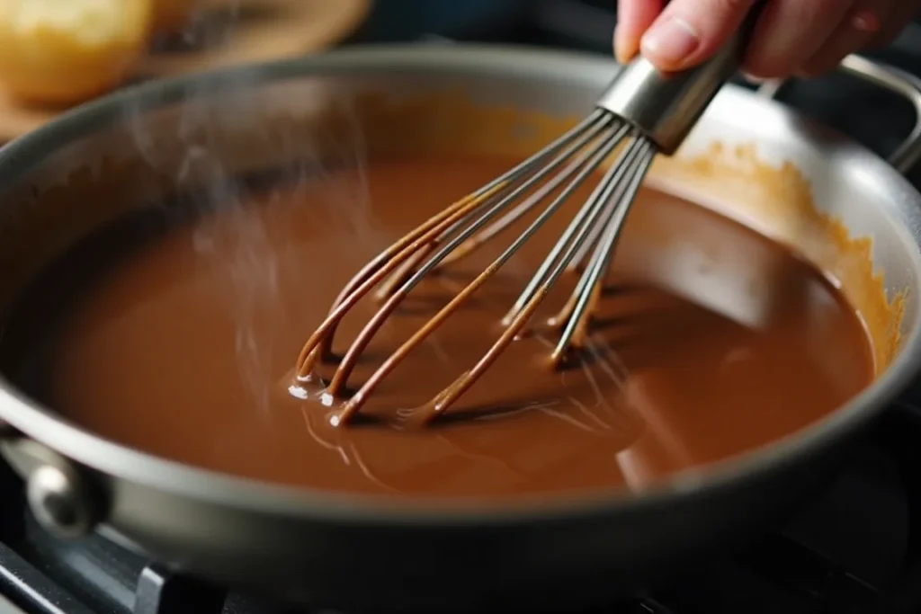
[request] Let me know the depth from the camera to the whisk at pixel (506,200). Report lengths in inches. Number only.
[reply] 16.1
